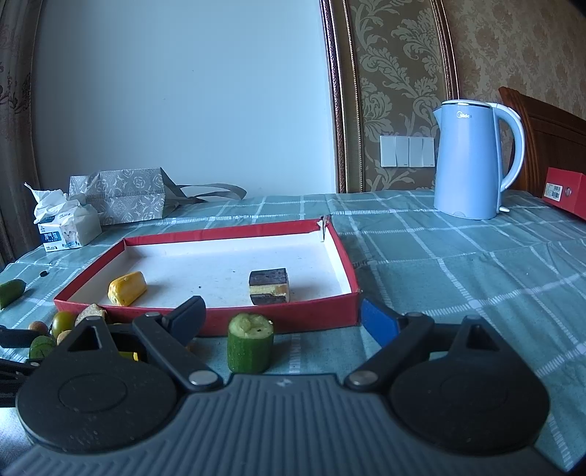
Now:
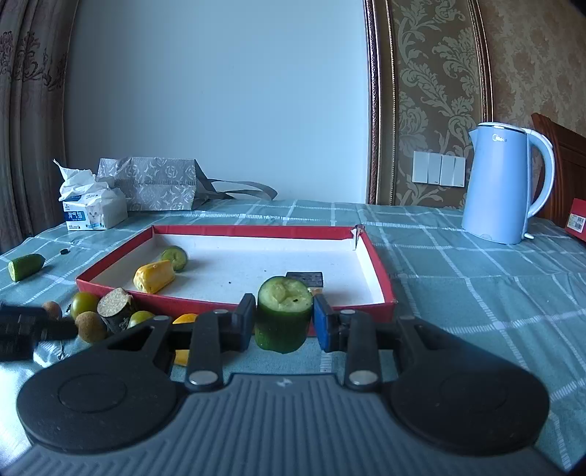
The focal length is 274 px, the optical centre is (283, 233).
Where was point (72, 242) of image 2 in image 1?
[50, 263]
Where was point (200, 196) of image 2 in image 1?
[170, 203]
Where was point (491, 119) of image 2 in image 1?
[457, 97]
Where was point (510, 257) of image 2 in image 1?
[485, 232]
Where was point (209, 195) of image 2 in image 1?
[179, 201]
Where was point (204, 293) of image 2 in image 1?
[174, 300]
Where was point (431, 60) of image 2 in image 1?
[391, 44]
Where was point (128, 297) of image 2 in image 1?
[102, 312]
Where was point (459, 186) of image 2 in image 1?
[429, 167]
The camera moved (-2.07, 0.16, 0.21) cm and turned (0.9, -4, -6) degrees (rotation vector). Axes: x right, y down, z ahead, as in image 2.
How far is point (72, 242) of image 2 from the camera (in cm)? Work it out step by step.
Match in image 1: (50, 263)
Lens distortion: too large to triangulate
Depth by eye ≈ 41.0 cm
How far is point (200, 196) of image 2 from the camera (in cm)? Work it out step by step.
Match in image 1: (170, 203)
Lens distortion: too large to triangulate
Depth by eye ≈ 62.3 cm
